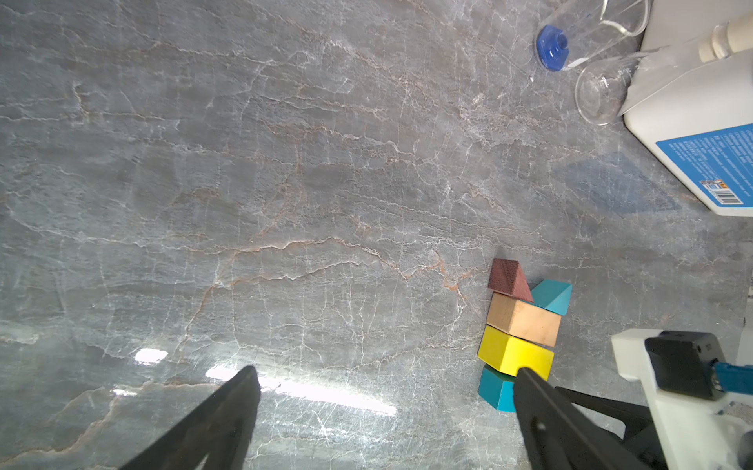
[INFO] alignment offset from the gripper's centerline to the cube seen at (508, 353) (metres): right 0.11 / down 0.10
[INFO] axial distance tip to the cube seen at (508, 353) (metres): 0.09
